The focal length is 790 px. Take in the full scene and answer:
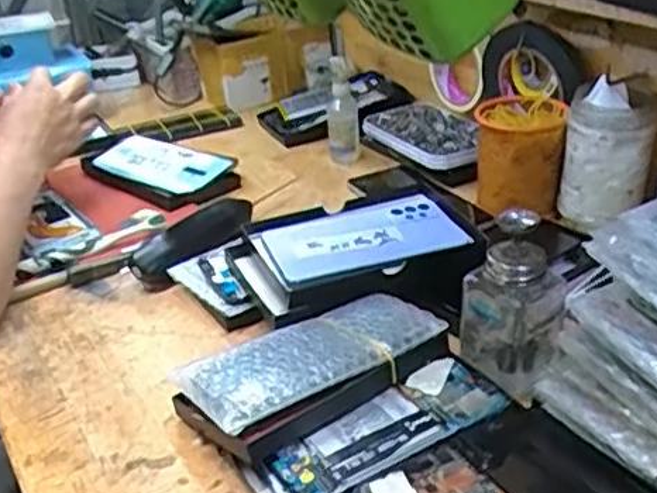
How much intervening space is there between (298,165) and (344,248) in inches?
10.79

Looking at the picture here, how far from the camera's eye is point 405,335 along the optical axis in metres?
0.529

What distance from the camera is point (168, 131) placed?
0.920m

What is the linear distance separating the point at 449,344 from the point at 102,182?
46.5 cm

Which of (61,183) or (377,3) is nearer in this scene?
(377,3)

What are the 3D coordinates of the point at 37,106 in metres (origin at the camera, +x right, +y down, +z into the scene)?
(-0.248, -0.119, 0.677)

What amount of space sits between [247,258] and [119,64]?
1.635 feet

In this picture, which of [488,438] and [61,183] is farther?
[61,183]

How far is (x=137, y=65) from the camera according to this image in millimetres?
1050

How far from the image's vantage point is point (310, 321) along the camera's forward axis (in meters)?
0.557

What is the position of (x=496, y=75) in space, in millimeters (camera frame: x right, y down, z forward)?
(161, -164, 761)

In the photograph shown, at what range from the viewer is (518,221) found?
1.608ft

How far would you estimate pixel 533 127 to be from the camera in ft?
2.244

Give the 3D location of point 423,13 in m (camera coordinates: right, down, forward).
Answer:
(0.042, -0.104, 0.355)

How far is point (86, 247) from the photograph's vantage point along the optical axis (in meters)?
0.708

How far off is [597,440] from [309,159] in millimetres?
503

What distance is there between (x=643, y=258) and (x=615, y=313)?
36 mm

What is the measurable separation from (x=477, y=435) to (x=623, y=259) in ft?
0.613

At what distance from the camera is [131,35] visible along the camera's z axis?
1.012 m

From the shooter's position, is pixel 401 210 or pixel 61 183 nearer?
pixel 401 210

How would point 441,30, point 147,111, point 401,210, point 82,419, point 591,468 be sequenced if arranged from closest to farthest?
point 441,30, point 591,468, point 82,419, point 401,210, point 147,111

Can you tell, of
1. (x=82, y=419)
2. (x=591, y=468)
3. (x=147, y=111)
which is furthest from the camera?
(x=147, y=111)

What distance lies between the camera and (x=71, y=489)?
0.479 metres
